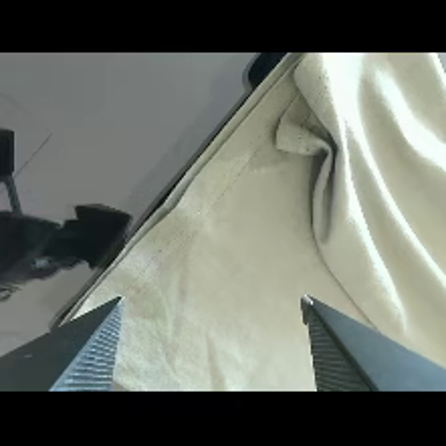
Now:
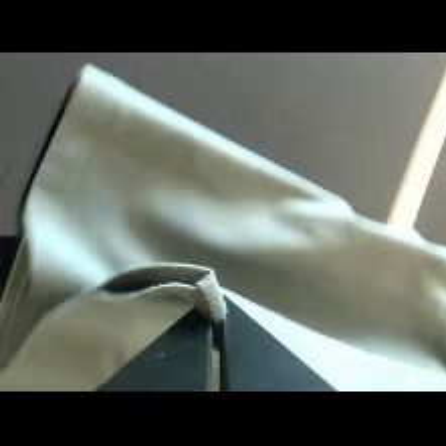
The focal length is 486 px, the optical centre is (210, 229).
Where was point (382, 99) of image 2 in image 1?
out of view
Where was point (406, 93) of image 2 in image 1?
out of view
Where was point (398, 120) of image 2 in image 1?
out of view
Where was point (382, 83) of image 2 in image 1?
out of view
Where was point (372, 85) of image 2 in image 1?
out of view
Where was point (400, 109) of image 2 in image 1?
out of view
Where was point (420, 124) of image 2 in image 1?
out of view
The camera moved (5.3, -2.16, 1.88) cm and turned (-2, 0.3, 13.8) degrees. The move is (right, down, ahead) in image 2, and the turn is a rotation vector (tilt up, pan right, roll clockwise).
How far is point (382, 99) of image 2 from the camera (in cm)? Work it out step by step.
In image 1: out of view, so can't triangulate
Estimated depth ≈ 35.1 cm
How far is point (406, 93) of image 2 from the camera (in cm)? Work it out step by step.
In image 1: out of view, so can't triangulate
Estimated depth ≈ 36.0 cm
